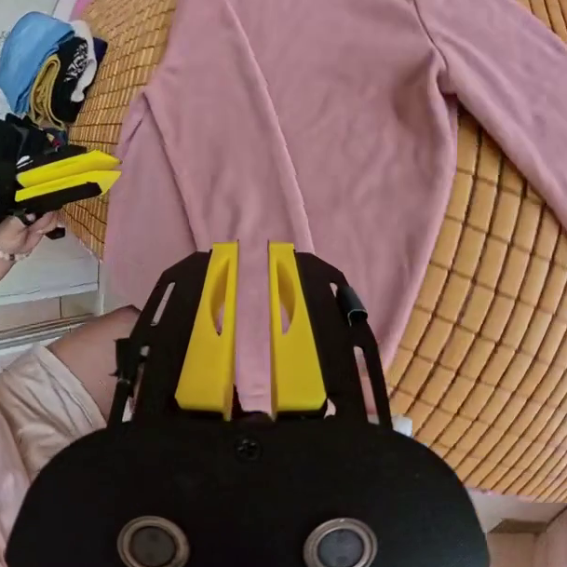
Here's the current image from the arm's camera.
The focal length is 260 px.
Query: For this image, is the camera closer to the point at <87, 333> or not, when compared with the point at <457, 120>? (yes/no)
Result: No.
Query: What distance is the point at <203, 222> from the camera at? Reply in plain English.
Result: From the lens, the point at <203, 222> is about 29.7 centimetres away.
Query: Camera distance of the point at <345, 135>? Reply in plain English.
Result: The point at <345, 135> lies at roughly 21.7 centimetres from the camera.
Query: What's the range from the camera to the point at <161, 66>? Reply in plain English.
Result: Relative to the camera, the point at <161, 66> sits at a depth of 29.4 centimetres.
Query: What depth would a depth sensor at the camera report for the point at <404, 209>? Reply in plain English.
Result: From the viewpoint of this photo, the point at <404, 209> is 21.0 centimetres away.
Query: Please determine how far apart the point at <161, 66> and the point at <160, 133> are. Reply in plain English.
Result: A string stretched from the point at <161, 66> to the point at <160, 133> would measure 13.2 centimetres.
